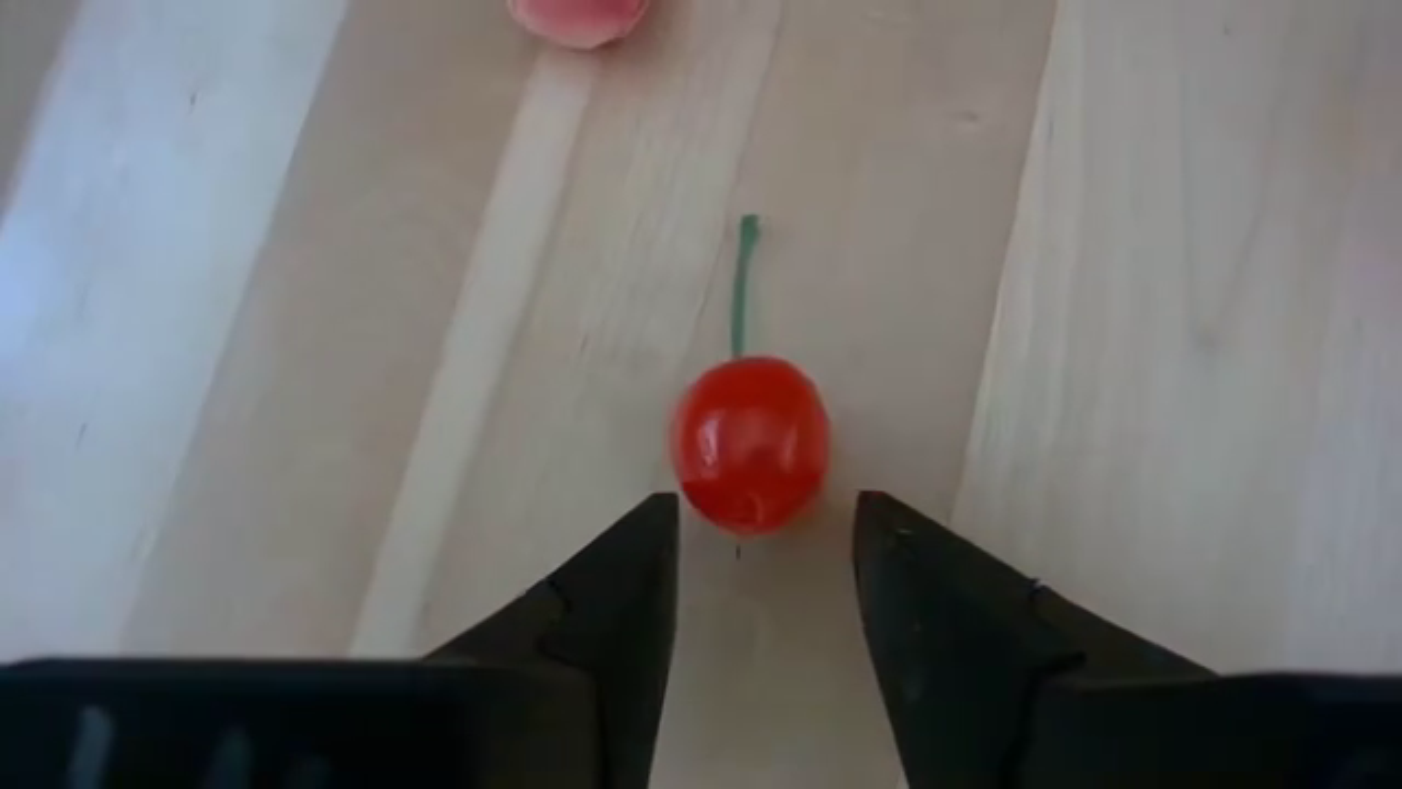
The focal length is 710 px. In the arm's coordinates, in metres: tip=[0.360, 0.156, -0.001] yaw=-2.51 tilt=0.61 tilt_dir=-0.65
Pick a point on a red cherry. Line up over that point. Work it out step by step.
Red cherry: pixel (752, 417)
Going straight down, the gripper lands at: (773, 525)
Gap right in the image ≈ 0.000 m
Gap up in the image ≈ 0.014 m
Image right, in the arm's axes = (cos(yaw), sin(yaw)) = (cos(-2.51), sin(-2.51)) = (-0.807, -0.590)
Image up, in the arm's axes = (-sin(yaw), cos(yaw)) = (0.590, -0.807)
Move = gap right · image right + gap up · image up = 0.000 · (-0.807, -0.590) + 0.014 · (0.590, -0.807) = (0.008, -0.011) m
New position = tip + move = (0.360, 0.156) + (0.008, -0.011) = (0.368, 0.145) m
Distance to move = √(0.008² + (-0.011)²) = 0.014 m
Already lined up (within 0.02 m)? 0.014 < 0.02, so yes
